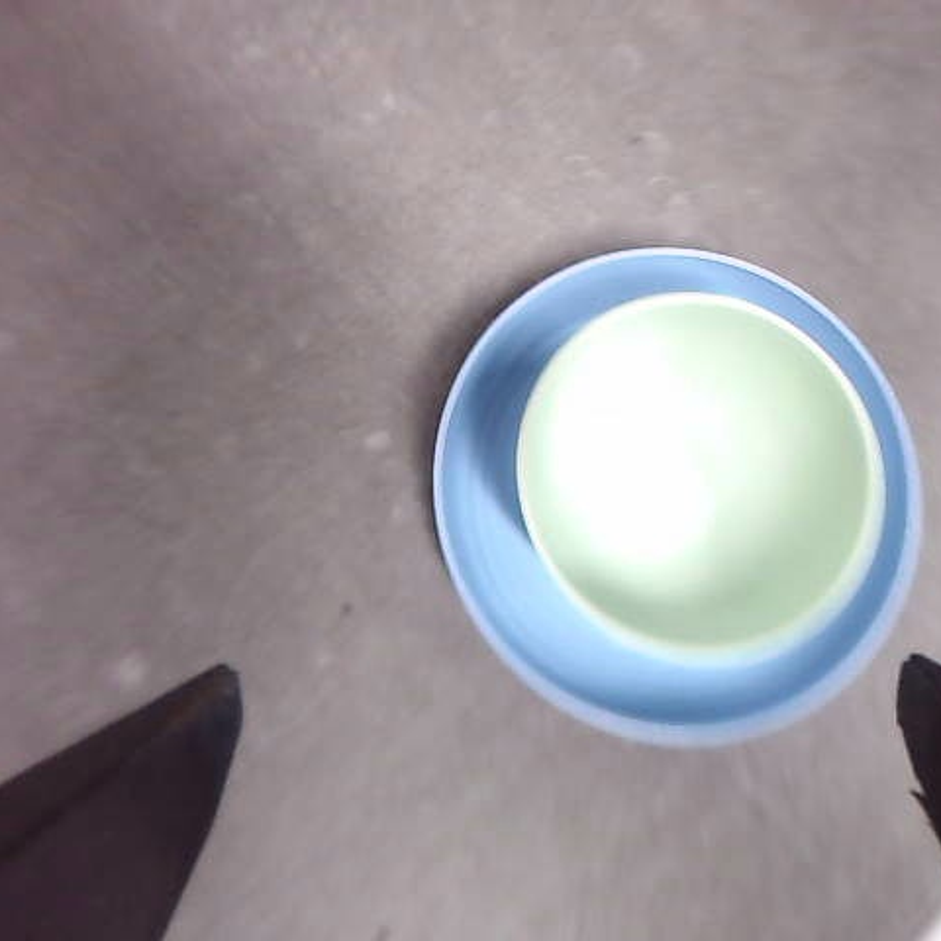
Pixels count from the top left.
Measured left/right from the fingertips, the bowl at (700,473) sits 0.054 meters right.
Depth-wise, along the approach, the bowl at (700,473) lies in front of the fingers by 0.256 meters.
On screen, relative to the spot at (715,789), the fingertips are higher.
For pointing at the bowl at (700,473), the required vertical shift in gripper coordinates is down.
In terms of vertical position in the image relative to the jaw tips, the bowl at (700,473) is further up.
